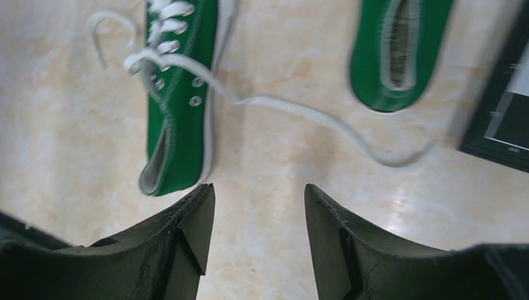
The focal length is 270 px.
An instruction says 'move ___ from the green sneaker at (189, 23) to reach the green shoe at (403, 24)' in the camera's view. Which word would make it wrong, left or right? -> Left.
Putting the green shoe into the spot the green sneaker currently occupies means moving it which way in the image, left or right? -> Left.
